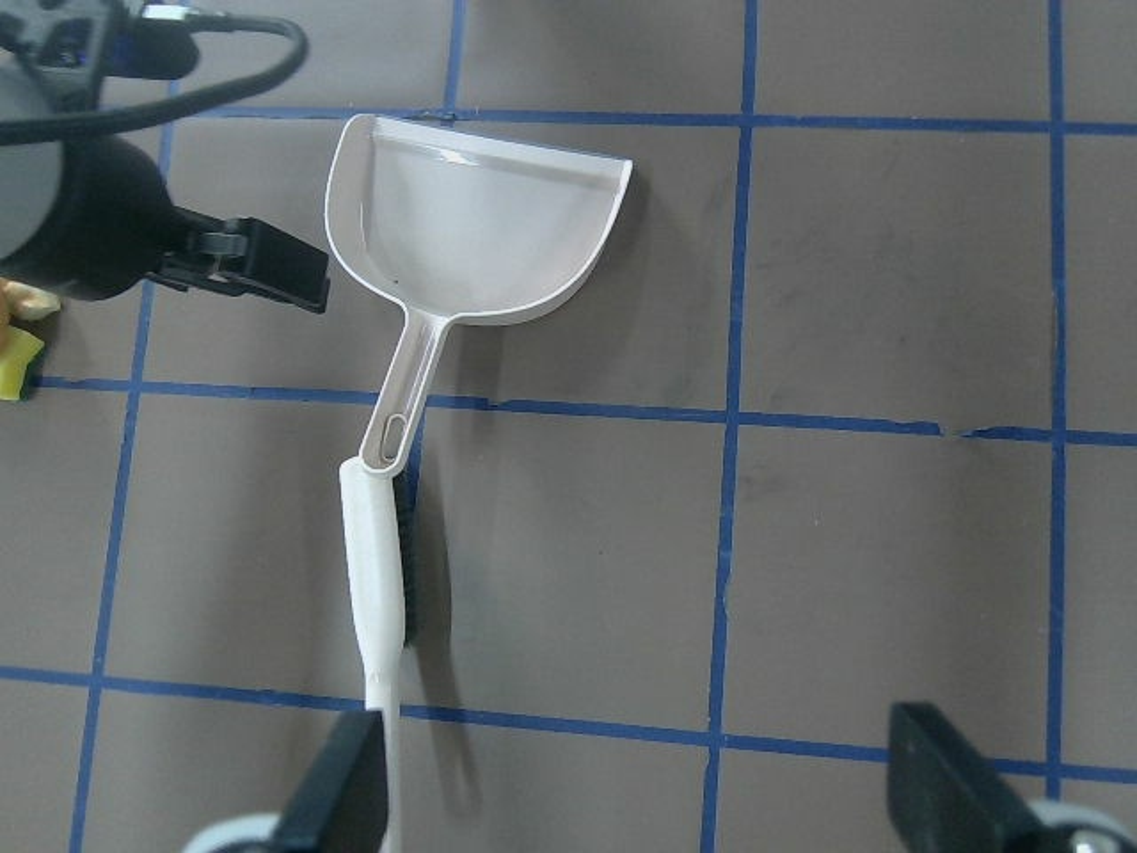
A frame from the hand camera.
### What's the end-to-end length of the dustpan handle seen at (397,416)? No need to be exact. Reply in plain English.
About 12 centimeters.

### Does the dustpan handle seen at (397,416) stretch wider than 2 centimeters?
Yes.

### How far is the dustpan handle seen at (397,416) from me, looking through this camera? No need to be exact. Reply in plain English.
Depth: 58 centimeters.

